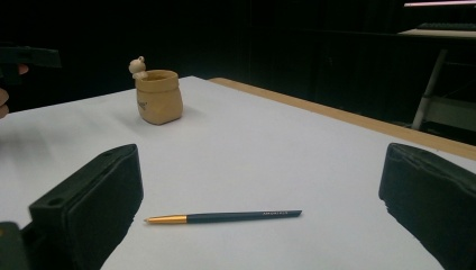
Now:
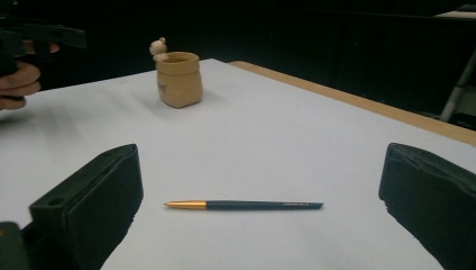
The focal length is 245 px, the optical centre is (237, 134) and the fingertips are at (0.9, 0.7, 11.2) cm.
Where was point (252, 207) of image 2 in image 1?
[233, 218]
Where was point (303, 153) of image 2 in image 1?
[284, 164]
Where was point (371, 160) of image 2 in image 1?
[349, 167]
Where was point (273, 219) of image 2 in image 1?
[254, 229]
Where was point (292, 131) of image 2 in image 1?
[272, 142]
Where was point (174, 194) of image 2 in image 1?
[155, 209]
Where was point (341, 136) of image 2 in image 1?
[320, 146]
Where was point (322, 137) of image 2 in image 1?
[302, 148]
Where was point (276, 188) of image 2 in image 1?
[257, 198]
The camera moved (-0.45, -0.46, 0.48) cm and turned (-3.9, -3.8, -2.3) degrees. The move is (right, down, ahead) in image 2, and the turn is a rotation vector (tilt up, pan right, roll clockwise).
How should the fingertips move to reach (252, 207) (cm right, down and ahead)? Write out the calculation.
Same point in image 1: (233, 218)
Lens distortion: small
Without the rotation = (233, 218) rotated by (3.9, 3.8, 2.3) degrees = (246, 200)
Shift in y = 200 - 207 = -7 px, too small to triangulate
Depth ≈ 22.5 cm
Right of the camera = (x - centre x) · depth / focal length = (252 - 237) · 22.5 / 245 = 1.4 cm
Down from the camera = (y - centre y) · depth / focal length = (207 - 134) · 22.5 / 245 = 6.7 cm
From the fingertips = (right, down, depth) - fingertips = (1.4, 6.7, 22.5) - (0.9, 0.7, 11.2) = (0.5, 6.0, 11.3) cm
Would closing now pinch that exact spot? no
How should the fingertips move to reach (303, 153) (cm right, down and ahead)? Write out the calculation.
Same point in image 1: (284, 164)
Lens distortion: small
Without the rotation = (284, 164) rotated by (3.9, 3.8, 2.3) degrees = (300, 150)
Shift in x = 300 - 303 = -3 px, too small to triangulate
Depth ≈ 30.5 cm
Right of the camera = (x - centre x) · depth / focal length = (303 - 237) · 30.5 / 245 = 8.2 cm
Down from the camera = (y - centre y) · depth / focal length = (153 - 134) · 30.5 / 245 = 2.4 cm
From the fingertips = (right, down, depth) - fingertips = (8.2, 2.4, 30.5) - (0.9, 0.7, 11.2) = (7.3, 1.7, 19.3) cm
Would closing now pinch that exact spot? no
